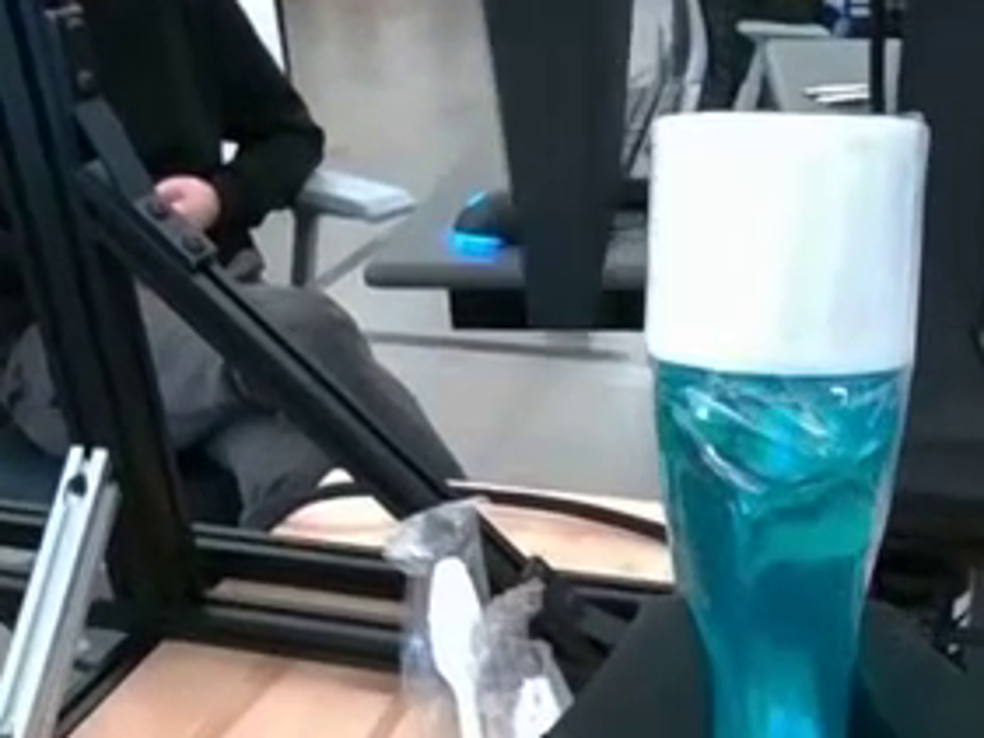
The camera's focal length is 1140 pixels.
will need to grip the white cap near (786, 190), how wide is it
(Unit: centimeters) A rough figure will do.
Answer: 2 centimetres
